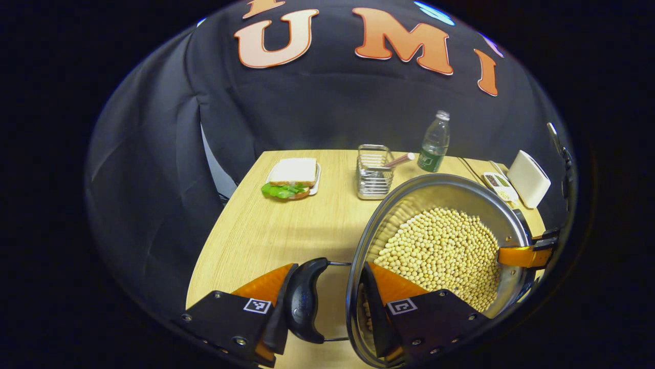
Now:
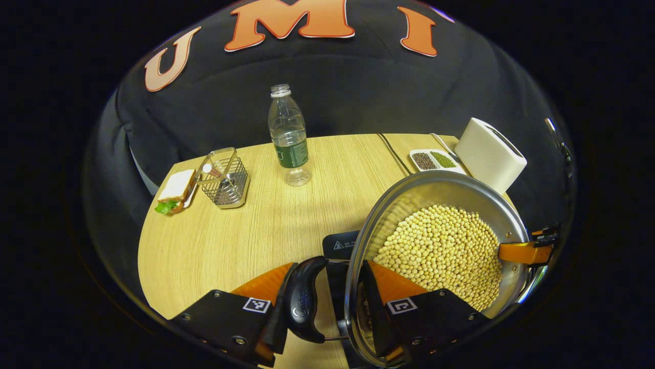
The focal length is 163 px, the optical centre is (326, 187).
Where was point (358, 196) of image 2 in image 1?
hidden
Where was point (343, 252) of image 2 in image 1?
hidden
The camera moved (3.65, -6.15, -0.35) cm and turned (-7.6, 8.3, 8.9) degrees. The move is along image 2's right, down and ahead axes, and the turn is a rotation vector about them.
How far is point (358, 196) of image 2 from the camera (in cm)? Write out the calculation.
Same point in image 1: hidden, so can't triangulate
Depth by eye ~ 30.3 cm
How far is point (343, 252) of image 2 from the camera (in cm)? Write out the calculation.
Same point in image 1: hidden, so can't triangulate
Depth by eye ~ 20.6 cm
